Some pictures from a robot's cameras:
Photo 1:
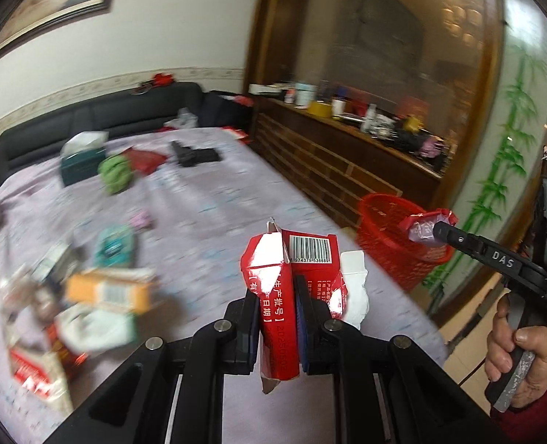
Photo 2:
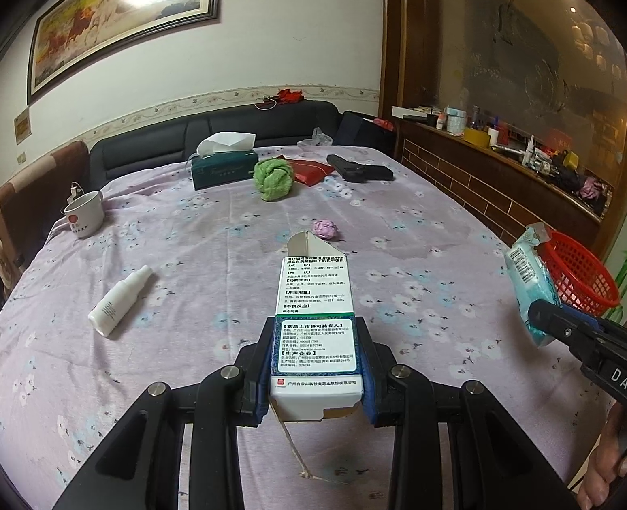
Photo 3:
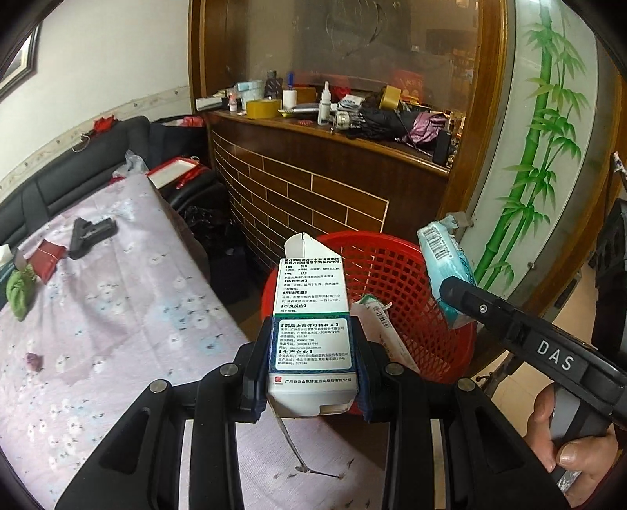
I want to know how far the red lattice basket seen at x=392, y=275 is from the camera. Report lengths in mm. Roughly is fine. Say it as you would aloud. Two hundred ninety-nine millimetres.
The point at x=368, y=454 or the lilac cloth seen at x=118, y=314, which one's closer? The point at x=368, y=454.
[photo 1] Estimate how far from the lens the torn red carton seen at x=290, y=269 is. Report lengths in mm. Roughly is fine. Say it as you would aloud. Ninety-six millimetres.
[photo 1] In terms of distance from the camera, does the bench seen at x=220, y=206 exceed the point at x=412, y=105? No.
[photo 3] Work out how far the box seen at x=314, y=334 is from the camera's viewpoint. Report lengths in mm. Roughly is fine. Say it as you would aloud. Ninety-four millimetres.
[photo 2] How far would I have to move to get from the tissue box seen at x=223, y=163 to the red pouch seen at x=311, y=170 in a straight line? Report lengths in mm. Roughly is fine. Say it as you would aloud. One hundred seventy-eight millimetres.
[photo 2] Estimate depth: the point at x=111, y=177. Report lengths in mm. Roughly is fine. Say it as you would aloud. One thousand one hundred seventy-six millimetres.
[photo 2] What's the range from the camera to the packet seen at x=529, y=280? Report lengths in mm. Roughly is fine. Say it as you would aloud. One hundred twenty millimetres.
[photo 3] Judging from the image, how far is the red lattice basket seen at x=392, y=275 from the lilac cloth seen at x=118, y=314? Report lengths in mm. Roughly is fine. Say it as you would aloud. Three hundred fifty-two millimetres.
